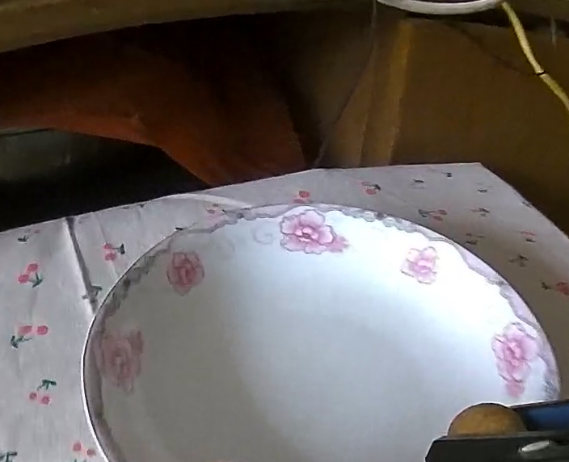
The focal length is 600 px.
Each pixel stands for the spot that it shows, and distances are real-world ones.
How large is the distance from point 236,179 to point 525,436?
0.324m

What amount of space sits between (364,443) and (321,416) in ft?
0.067

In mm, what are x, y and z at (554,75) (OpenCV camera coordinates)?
(203, -125, 415)

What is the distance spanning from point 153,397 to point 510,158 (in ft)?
1.136

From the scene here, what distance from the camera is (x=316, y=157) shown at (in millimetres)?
530

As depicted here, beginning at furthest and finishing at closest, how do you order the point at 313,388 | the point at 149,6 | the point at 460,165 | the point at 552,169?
the point at 552,169 > the point at 460,165 > the point at 149,6 > the point at 313,388

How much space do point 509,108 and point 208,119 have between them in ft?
0.723

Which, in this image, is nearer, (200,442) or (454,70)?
(200,442)

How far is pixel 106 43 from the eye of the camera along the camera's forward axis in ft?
1.337

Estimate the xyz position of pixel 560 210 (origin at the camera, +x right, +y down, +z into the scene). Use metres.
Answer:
(0.242, -0.027, 0.493)

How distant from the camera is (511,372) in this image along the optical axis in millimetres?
229

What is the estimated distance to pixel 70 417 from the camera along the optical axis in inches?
8.74

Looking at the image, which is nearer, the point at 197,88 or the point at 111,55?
the point at 111,55

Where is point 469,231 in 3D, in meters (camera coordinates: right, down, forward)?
(0.108, -0.003, 0.345)

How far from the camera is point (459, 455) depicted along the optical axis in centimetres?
15.1

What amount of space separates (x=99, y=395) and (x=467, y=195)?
0.271 metres

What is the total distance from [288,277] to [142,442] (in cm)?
11.3

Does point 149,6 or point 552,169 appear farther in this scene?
point 552,169

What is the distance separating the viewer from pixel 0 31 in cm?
25.4

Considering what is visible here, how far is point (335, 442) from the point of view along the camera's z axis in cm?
21.6

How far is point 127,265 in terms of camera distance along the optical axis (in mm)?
302

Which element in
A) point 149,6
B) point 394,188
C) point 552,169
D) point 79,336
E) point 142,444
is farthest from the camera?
point 552,169

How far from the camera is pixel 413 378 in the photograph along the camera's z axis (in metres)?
0.244
